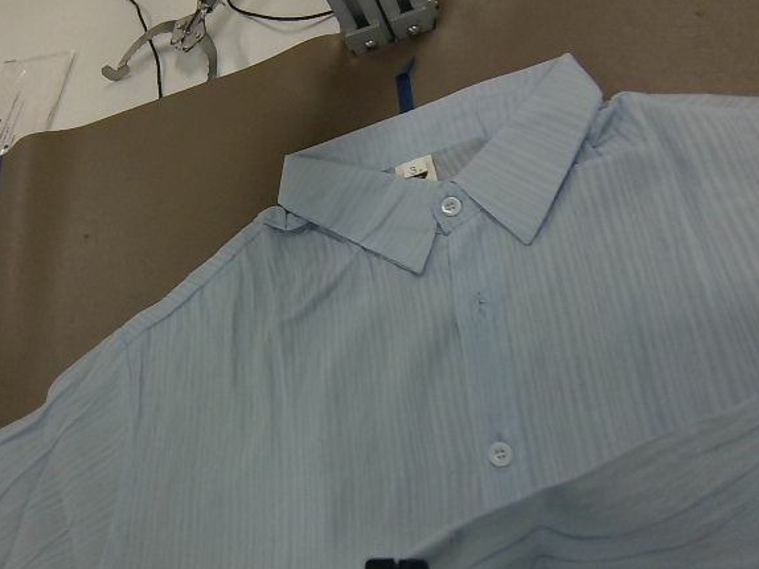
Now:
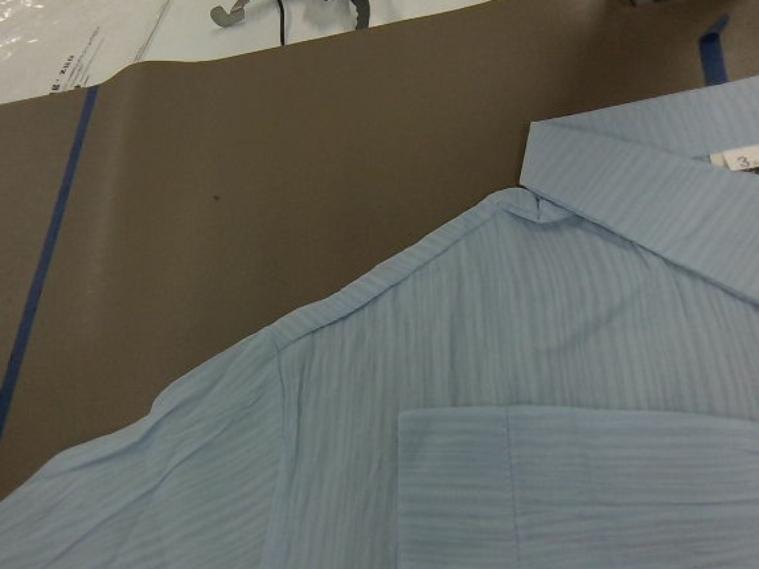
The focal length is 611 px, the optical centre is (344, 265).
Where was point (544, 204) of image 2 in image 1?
[289, 216]
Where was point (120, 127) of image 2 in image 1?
[19, 189]
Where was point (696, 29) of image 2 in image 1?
[394, 71]
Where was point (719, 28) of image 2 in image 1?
[409, 68]
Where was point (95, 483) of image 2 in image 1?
[14, 453]
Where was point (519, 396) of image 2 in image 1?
[271, 354]
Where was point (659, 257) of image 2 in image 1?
[360, 246]
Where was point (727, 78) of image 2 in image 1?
[413, 107]
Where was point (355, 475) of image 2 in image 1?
[173, 422]
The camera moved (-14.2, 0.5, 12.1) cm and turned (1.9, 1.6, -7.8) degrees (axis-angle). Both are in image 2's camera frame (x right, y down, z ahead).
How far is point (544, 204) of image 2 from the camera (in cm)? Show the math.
Same point in image 1: (289, 216)
Lens distortion: small
Corrected for the turn = (289, 216) rotated by (-1.9, -1.6, 7.8) degrees = (278, 228)
Shift in x = 278 - 544 = -266 px
Pixels from centre = 278 - 344 = -66 px
Depth = (focal length * move right - pixels from centre * move ahead) / shift = (611 * (-14.2) - (-66) * 12.1) / (-266) = (-8676.2 - (-798.6)) / (-266) = -7877.6 / (-266) = 29.6 cm
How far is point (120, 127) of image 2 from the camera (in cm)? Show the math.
Same point in image 1: (19, 189)
Lens distortion: small
Corrected for the turn = (19, 189) rotated by (-1.9, -1.6, 7.8) degrees = (11, 163)
Shift in x = 11 - 120 = -109 px
Pixels from centre = 11 - 344 = -333 px
Depth = (focal length * move right - pixels from centre * move ahead) / shift = (611 * (-14.2) - (-333) * 12.1) / (-109) = (-8676.2 - (-4029.3)) / (-109) = -4646.9 / (-109) = 42.6 cm
